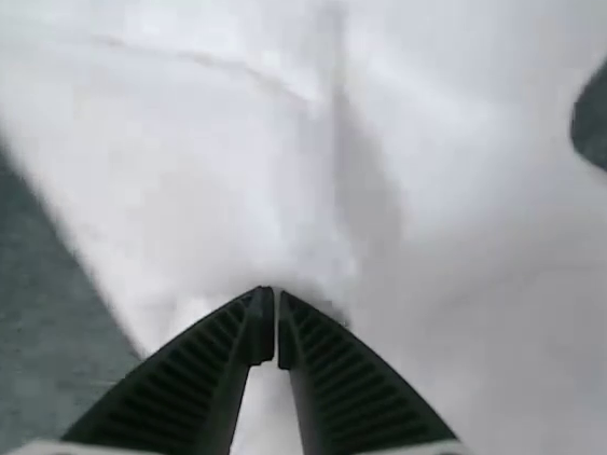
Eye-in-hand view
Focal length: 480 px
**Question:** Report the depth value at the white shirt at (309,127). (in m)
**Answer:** 0.125

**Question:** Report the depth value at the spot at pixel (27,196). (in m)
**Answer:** 0.135

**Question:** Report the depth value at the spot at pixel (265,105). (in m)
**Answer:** 0.122

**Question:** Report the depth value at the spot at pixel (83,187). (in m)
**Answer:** 0.133

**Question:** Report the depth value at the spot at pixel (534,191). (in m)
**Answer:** 0.130

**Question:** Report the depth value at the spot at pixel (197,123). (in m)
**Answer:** 0.125

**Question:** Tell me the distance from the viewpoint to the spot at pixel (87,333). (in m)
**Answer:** 0.155

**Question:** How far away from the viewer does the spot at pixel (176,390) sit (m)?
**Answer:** 0.092

